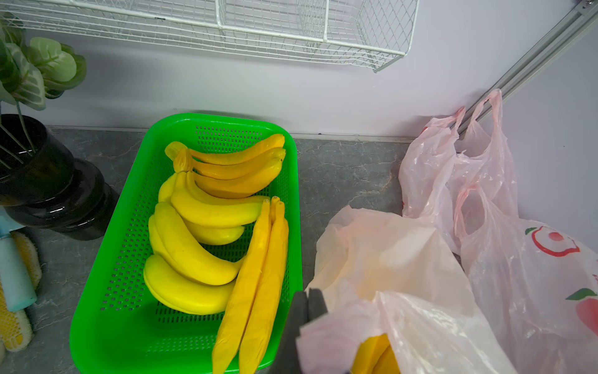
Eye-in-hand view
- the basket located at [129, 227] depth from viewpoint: 30.3 cm.
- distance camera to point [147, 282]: 28.4 cm.
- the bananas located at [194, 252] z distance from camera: 29.2 cm.
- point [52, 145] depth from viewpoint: 25.2 cm.
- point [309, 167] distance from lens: 52.4 cm.
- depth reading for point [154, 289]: 27.2 cm.
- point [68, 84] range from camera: 24.8 cm.
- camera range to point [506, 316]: 35.9 cm.
